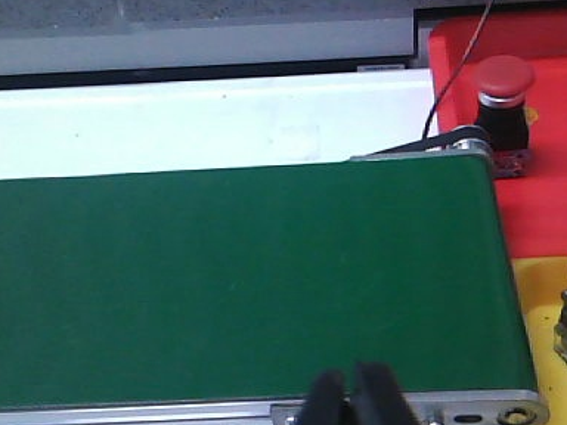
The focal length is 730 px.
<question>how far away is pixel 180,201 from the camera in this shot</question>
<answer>0.396 m.</answer>
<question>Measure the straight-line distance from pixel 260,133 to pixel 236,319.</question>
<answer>0.242 m.</answer>
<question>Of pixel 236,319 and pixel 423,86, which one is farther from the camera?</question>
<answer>Pixel 423,86.</answer>
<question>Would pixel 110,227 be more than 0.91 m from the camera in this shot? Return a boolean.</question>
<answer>False</answer>
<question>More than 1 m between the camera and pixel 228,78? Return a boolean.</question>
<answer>False</answer>
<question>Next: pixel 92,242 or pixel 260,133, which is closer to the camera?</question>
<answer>Pixel 92,242.</answer>
